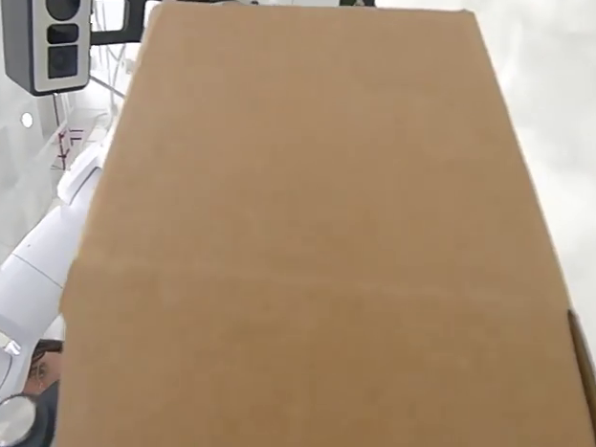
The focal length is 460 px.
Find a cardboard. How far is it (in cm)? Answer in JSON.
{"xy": [332, 382], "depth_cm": 6.0}
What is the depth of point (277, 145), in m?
0.079
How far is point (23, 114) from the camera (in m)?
5.793
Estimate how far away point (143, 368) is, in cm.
6.1
